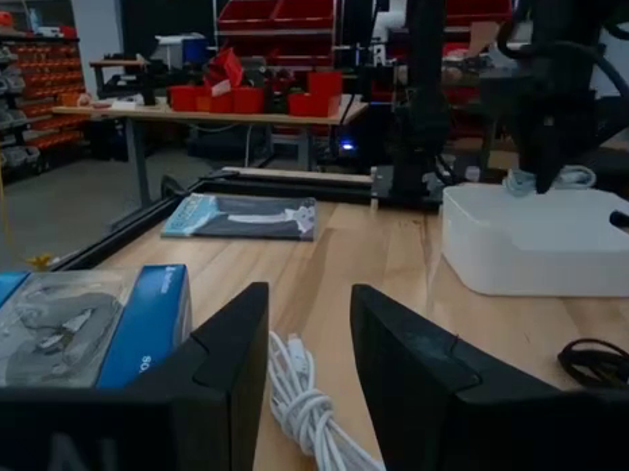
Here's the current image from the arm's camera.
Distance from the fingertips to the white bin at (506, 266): 407 mm.
